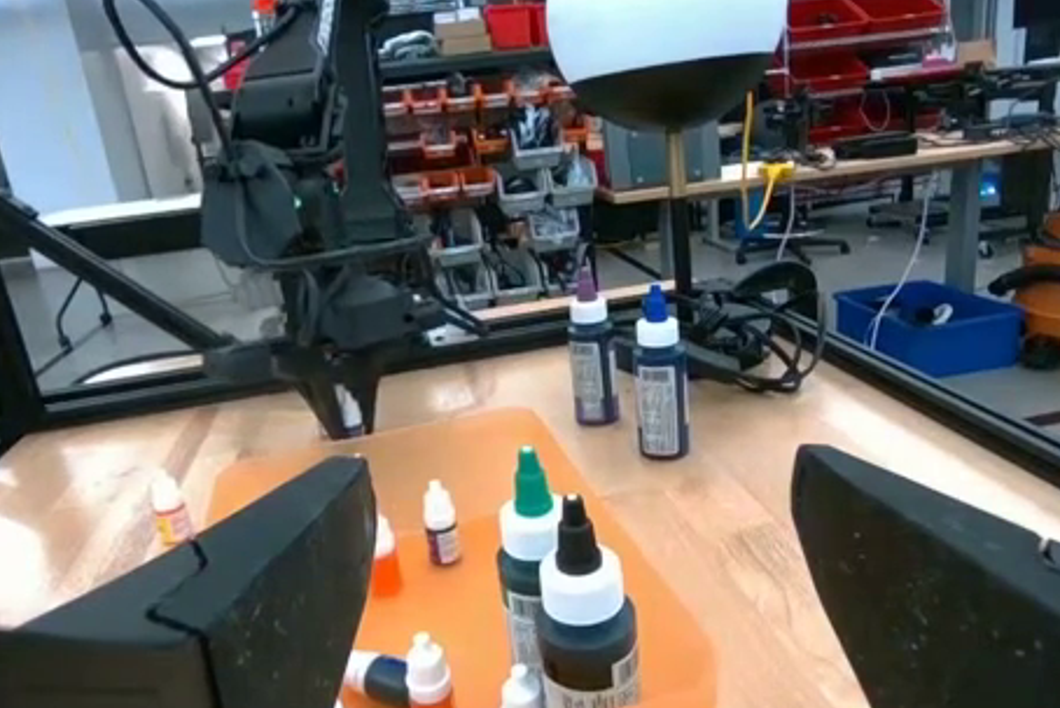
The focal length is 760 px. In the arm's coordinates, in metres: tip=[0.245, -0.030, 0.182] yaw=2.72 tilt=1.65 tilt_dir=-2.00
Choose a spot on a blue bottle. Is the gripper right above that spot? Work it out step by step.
Blue bottle: pixel (659, 339)
Spot straight below the gripper: below the picture
Offset right in the picture ≈ 0.073 m
Offset up in the picture ≈ 0.373 m
Picture right, in the arm's axes = (cos(yaw), sin(yaw)) = (cos(2.72), sin(2.72)) = (-0.912, 0.409)
Picture up, in the arm's axes = (-sin(yaw), cos(yaw)) = (-0.409, -0.912)
Move = offset right * picture right + offset up * picture up = 0.073 * (-0.912, 0.409) + 0.373 * (-0.409, -0.912) = (-0.219, -0.310) m
New position = tip + move = (0.245, -0.030) + (-0.219, -0.310) = (0.026, -0.340) m
Length of the move = sqrt((-0.219)^2 + (-0.310)^2) = 0.380 m
Lined up (within 0.02 m)? 0.380 >= 0.02, so no
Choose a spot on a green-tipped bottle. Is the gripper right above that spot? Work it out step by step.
Green-tipped bottle: pixel (528, 515)
Spot straight below the gripper: below the picture
Offset right in the picture ≈ -0.016 m
Offset up in the picture ≈ 0.152 m
Picture right, in the arm's axes = (cos(yaw), sin(yaw)) = (cos(2.72), sin(2.72)) = (-0.912, 0.409)
Picture up, in the arm's axes = (-sin(yaw), cos(yaw)) = (-0.409, -0.912)
Move = offset right * picture right + offset up * picture up = -0.016 * (-0.912, 0.409) + 0.152 * (-0.409, -0.912) = (-0.048, -0.145) m
New position = tip + move = (0.245, -0.030) + (-0.048, -0.145) = (0.197, -0.175) m
Length of the move = sqrt((-0.048)^2 + (-0.145)^2) = 0.153 m
Lined up (within 0.02 m)? 0.153 >= 0.02, so no
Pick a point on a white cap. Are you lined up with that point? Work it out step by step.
White cap: pixel (430, 688)
Spot straight below the gripper: below the picture
Offset right in the picture ≈ -0.062 m
Offset up in the picture ≈ 0.145 m
Picture right, in the arm's axes = (cos(yaw), sin(yaw)) = (cos(2.72), sin(2.72)) = (-0.912, 0.409)
Picture up, in the arm's axes = (-sin(yaw), cos(yaw)) = (-0.409, -0.912)
Move = offset right * picture right + offset up * picture up = -0.062 * (-0.912, 0.409) + 0.145 * (-0.409, -0.912) = (-0.003, -0.158) m
New position = tip + move = (0.245, -0.030) + (-0.003, -0.158) = (0.242, -0.188) m
Length of the move = sqrt((-0.003)^2 + (-0.158)^2) = 0.158 m
Lined up (within 0.02 m)? 0.158 >= 0.02, so no
